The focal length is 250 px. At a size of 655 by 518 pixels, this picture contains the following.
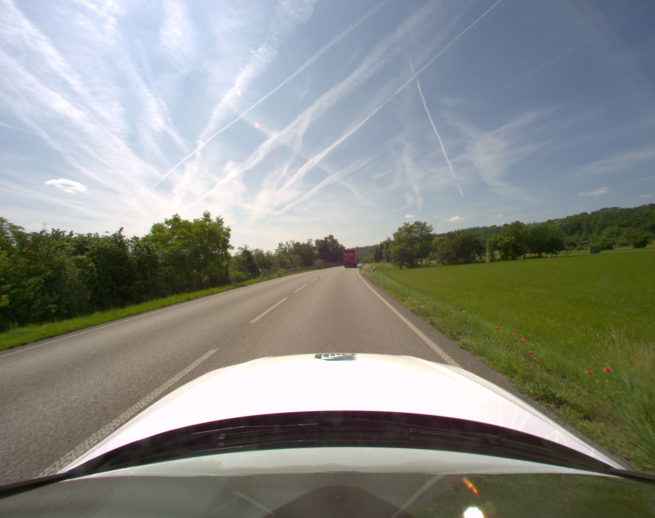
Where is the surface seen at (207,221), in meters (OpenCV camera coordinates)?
(-8.66, -2.70, 18.43)

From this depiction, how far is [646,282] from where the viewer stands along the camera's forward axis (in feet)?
48.9

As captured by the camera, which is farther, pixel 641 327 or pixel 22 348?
pixel 641 327

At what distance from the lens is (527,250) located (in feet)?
219

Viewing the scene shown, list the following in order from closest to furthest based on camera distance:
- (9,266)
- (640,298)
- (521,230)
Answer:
(9,266), (640,298), (521,230)

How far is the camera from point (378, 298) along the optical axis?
9742 mm

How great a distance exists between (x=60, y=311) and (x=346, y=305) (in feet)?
30.8

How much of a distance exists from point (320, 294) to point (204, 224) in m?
10.9

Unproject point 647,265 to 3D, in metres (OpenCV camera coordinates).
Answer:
(30.59, 0.64, 23.63)

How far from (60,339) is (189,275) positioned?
1157cm

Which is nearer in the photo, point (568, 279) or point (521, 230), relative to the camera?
point (568, 279)

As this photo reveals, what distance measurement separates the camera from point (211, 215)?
18571 mm

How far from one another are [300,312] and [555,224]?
8075 centimetres

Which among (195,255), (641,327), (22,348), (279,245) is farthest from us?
(279,245)

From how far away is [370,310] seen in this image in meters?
7.32

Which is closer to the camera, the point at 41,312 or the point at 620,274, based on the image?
the point at 41,312

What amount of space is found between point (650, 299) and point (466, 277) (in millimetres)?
16270

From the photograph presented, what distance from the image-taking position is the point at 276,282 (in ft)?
60.9

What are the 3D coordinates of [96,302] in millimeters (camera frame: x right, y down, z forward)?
(-9343, 1734, 10392)

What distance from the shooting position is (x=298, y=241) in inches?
2591

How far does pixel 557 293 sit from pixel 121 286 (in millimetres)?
22128

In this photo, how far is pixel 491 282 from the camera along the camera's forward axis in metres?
20.6

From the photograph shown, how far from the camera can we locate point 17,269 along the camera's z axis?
7.97 meters
